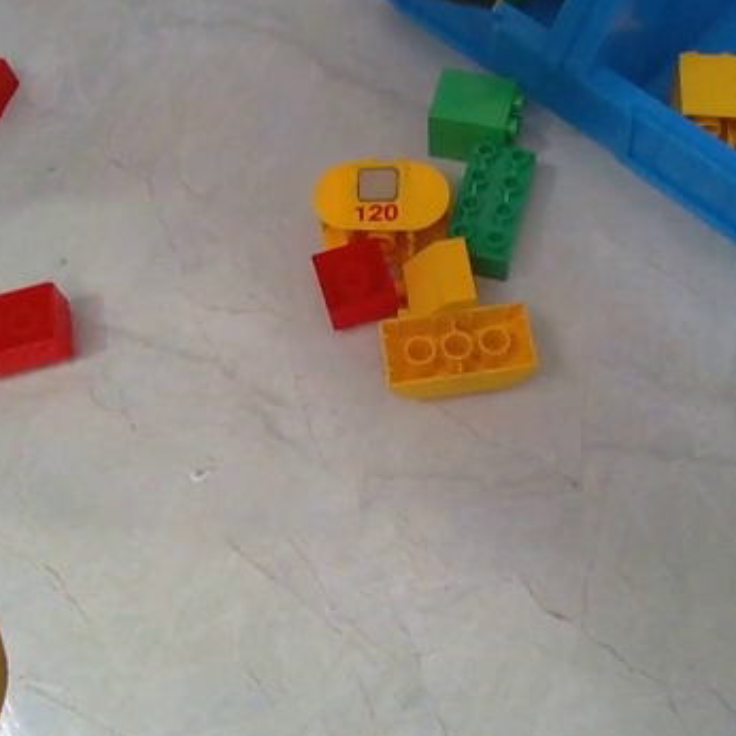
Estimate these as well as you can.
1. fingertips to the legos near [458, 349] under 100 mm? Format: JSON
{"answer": false}
